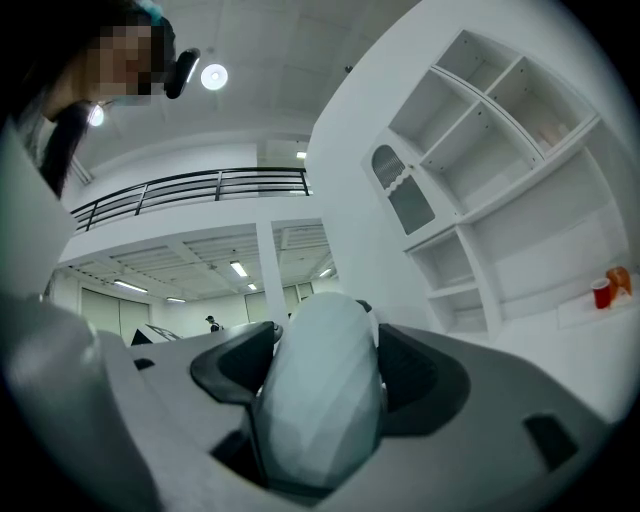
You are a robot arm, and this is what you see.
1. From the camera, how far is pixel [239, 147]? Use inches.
approximately 108.4 in
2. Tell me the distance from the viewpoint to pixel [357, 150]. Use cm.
approximately 124.7 cm
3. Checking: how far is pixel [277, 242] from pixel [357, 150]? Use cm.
approximately 214.8 cm
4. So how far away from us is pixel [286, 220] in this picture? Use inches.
approximately 82.5 in
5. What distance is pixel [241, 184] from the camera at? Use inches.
approximately 88.8 in
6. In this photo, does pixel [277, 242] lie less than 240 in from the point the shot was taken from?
yes
